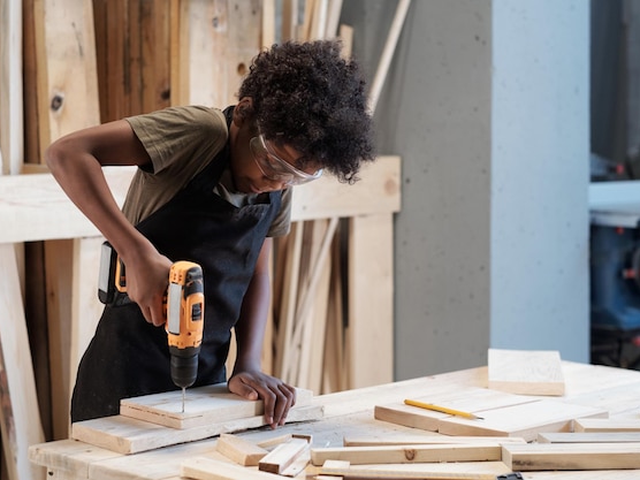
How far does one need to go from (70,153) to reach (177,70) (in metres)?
1.49

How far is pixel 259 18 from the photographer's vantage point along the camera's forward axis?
3.67 m

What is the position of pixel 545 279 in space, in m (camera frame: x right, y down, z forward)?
(0.88, 0.15, 3.98)

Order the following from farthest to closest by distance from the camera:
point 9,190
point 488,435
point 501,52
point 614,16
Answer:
point 614,16 → point 501,52 → point 9,190 → point 488,435

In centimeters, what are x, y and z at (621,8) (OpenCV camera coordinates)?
(199, -153, 677)

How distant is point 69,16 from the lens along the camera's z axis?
10.7 ft

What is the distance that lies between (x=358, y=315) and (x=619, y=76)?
3.63 metres

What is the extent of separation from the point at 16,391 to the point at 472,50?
2.01 metres

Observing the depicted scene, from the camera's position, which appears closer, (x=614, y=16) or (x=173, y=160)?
(x=173, y=160)

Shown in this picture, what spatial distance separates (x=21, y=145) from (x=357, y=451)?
179cm

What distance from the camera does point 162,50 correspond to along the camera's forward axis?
3556 mm

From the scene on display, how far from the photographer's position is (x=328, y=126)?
2053 millimetres

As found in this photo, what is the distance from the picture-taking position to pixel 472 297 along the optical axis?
3.85 metres

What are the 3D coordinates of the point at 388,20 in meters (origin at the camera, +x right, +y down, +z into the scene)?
(0.27, -0.87, 4.05)

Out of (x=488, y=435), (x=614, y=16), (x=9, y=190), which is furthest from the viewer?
(x=614, y=16)

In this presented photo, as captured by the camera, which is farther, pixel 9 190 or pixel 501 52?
pixel 501 52

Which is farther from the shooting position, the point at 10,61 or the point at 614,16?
the point at 614,16

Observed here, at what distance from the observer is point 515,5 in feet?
12.4

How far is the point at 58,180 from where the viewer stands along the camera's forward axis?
6.80 ft

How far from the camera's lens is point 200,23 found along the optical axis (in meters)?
3.40

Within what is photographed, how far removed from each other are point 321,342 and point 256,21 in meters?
1.27

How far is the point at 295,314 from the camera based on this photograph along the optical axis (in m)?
3.86

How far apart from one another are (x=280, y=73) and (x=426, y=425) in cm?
80
